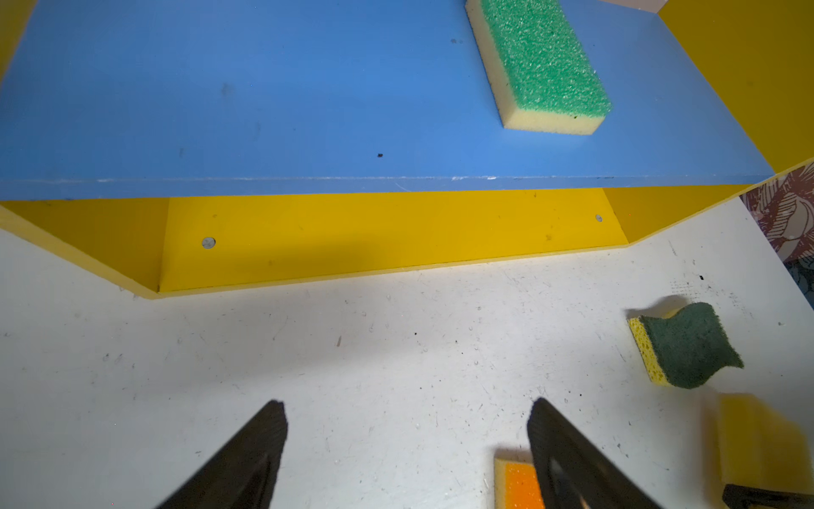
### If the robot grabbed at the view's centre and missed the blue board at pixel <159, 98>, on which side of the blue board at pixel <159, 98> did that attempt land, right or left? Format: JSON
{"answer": "right"}

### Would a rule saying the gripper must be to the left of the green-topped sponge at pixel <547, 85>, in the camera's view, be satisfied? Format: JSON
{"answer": "yes"}

